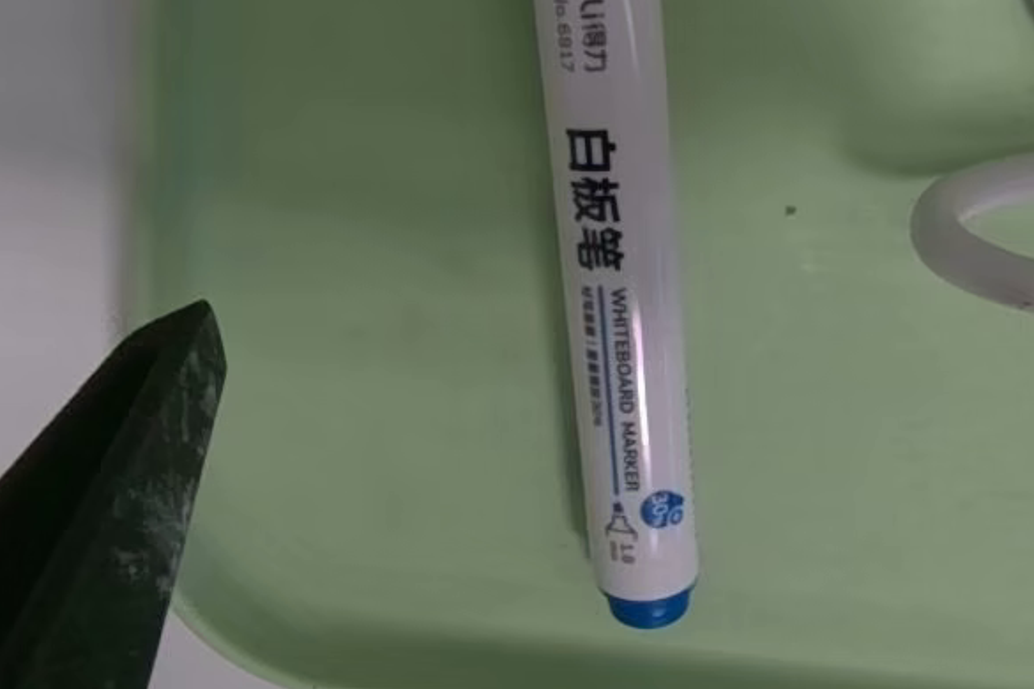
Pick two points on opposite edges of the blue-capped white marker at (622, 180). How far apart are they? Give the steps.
Physical size ≈ 1.5 cm
Edges: (556, 185), (672, 177)
Size in pixels = √((672 - 556)² + (185 - 177)²) = 116 px
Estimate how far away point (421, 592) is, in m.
0.19
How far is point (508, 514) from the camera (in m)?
0.18
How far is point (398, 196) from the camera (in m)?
0.16
